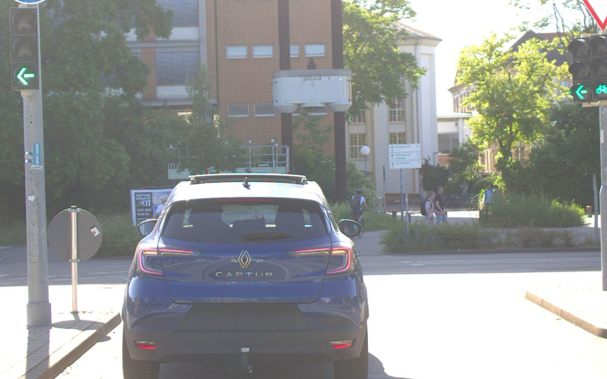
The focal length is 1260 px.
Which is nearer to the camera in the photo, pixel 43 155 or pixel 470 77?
pixel 43 155

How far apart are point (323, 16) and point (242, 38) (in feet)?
17.2

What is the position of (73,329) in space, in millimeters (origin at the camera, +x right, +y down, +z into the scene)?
(-2247, 1361, 12329)

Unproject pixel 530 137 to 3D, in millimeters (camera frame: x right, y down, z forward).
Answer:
(13907, -3176, 77422)

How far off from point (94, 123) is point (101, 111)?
584mm

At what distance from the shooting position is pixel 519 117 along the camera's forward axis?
75363 millimetres

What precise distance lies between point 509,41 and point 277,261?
64694mm

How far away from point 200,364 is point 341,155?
190 ft

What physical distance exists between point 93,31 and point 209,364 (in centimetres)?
4623

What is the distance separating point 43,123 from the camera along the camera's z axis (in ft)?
167

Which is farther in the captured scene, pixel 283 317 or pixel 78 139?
pixel 78 139

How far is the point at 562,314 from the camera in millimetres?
14417

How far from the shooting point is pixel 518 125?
7514 cm

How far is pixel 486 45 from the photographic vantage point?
77.2m

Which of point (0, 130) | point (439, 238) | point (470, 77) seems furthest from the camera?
point (470, 77)

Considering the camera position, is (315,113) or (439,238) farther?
(315,113)

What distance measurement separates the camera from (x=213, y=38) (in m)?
78.3

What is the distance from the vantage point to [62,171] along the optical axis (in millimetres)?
51778

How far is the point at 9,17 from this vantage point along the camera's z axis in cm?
4904

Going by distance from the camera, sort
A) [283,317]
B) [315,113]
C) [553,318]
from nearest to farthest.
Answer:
1. [283,317]
2. [553,318]
3. [315,113]

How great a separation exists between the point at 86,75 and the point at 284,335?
147 ft

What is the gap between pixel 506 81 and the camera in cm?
7502

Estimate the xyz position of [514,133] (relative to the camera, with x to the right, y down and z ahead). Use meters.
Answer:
(12.60, -3.34, 75.53)
